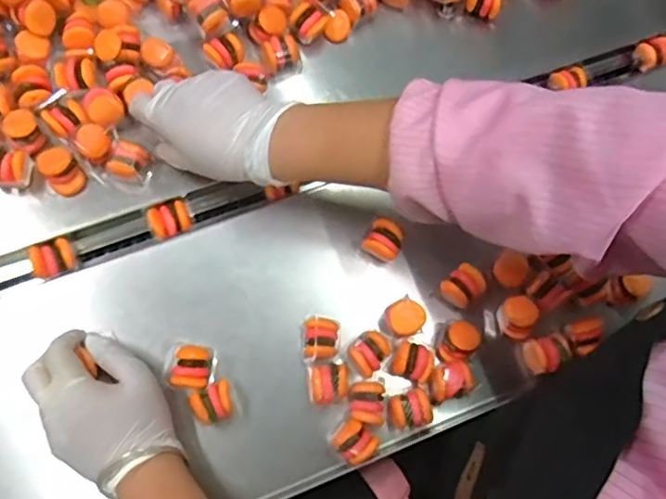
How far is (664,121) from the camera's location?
31.8 centimetres

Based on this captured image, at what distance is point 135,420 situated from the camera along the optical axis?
0.447m

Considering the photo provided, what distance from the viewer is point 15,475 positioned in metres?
0.476

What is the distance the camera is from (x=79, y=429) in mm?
437

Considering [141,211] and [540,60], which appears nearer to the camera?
[141,211]

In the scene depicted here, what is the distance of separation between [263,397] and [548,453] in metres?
0.231

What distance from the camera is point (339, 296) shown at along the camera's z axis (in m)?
0.540

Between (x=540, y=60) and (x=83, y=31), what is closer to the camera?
(x=83, y=31)

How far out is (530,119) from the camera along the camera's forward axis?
363 mm

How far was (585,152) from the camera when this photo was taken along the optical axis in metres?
0.344

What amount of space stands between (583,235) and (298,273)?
0.257m

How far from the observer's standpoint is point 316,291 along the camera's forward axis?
1.769 feet

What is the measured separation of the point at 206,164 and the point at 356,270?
0.157m

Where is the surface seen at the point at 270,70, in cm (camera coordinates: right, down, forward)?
(-5.8, -16.5, 56.9)

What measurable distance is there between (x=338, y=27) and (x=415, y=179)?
0.824ft

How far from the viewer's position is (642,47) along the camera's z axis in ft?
2.058

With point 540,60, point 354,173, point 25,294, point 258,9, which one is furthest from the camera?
point 540,60

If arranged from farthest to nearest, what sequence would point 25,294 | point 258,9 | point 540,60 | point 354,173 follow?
point 540,60, point 258,9, point 25,294, point 354,173

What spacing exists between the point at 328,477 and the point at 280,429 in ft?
0.197

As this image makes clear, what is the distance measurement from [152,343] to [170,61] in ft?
0.815

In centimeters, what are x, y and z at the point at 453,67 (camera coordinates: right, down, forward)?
(12.1, -18.4, 62.6)

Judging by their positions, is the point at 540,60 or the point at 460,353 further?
the point at 540,60

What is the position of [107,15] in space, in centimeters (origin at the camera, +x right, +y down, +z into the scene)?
(-20.1, -20.8, 55.0)
